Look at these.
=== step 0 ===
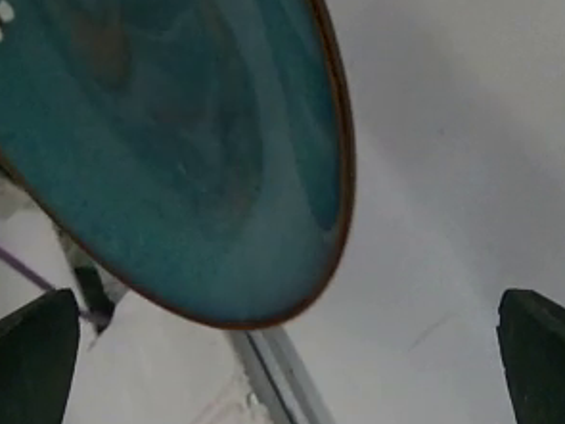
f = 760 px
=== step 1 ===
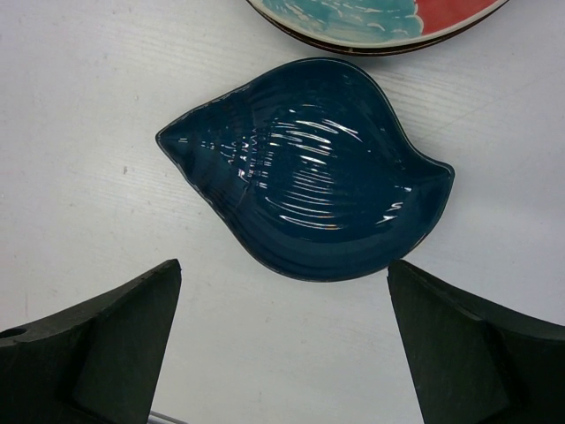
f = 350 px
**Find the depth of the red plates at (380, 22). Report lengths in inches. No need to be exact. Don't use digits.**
eight inches

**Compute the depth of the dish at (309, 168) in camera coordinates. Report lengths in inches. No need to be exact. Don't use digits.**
ten inches

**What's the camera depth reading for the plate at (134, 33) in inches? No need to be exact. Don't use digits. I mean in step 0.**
nine inches

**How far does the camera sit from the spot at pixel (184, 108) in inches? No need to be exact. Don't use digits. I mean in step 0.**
nine inches

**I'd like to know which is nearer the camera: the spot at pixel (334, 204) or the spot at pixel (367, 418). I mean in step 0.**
the spot at pixel (334, 204)

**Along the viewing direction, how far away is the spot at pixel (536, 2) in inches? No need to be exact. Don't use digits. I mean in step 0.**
sixteen inches

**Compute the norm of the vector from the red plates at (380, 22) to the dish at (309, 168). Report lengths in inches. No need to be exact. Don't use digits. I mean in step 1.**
four inches

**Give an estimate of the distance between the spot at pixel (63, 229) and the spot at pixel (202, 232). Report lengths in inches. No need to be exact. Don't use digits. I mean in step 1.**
six inches

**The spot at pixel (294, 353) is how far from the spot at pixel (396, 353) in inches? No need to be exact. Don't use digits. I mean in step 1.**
four inches

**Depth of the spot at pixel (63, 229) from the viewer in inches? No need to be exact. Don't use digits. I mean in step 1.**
thirteen inches

